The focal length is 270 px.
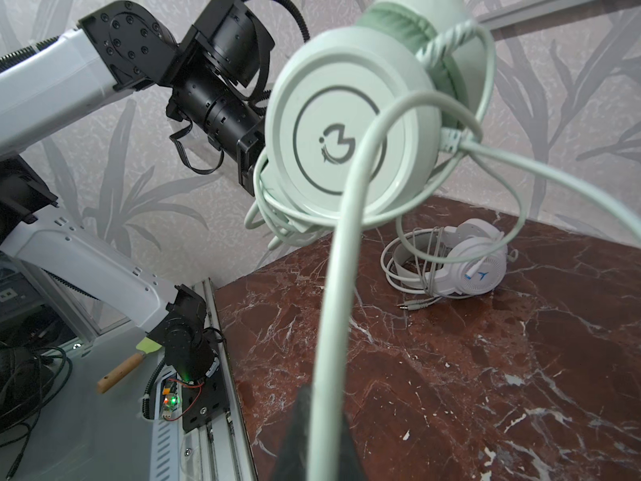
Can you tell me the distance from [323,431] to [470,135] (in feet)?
0.448

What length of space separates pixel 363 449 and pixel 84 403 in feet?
1.716

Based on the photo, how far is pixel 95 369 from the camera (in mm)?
564

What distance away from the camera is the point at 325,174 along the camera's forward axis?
0.500ft

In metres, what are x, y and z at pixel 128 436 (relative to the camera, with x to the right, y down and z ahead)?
(-0.303, 0.289, 0.418)

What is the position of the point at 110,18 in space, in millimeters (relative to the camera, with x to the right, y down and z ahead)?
(-196, -194, 249)

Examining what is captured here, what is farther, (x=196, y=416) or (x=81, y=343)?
(x=81, y=343)

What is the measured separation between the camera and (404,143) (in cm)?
13.2

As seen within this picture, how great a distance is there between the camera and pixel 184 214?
0.697 m

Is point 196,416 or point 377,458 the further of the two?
point 196,416

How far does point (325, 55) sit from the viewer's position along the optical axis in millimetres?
131

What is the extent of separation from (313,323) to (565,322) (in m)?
0.398

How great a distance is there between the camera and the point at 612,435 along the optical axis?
29.3 centimetres

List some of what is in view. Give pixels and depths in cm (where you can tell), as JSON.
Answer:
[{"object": "white headset", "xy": [460, 267], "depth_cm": 44.9}, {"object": "mint cable", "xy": [325, 312]}]

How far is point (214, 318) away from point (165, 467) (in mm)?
279

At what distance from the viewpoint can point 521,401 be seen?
33.7 cm

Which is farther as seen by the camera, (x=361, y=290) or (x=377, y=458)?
(x=361, y=290)

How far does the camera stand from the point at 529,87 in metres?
0.576
